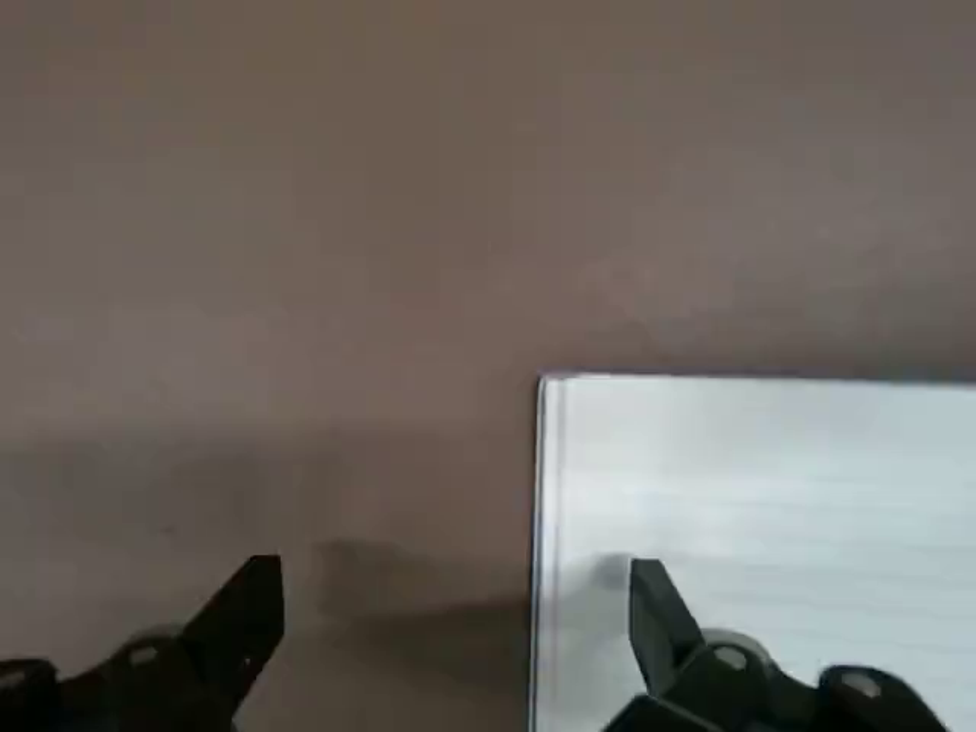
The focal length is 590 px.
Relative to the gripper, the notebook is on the right.
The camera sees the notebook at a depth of 15.9 centimeters.
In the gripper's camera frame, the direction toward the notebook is up.
